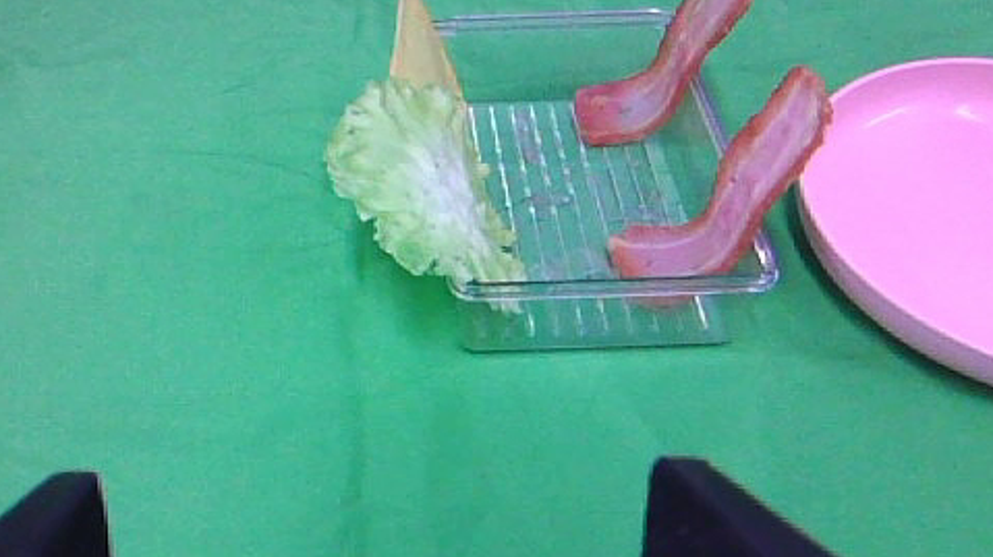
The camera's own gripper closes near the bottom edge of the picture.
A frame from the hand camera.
### How much lateral travel brings the tool tip in line with the yellow cheese square @ (421, 44)? Report lengths in centimetres.
3.1 centimeters right.

### Measured only along the gripper's pointing direction, how far away from the fingertips is the yellow cheese square @ (421, 44)? Report lengths in centimetres.
Roughly 39.0 centimeters.

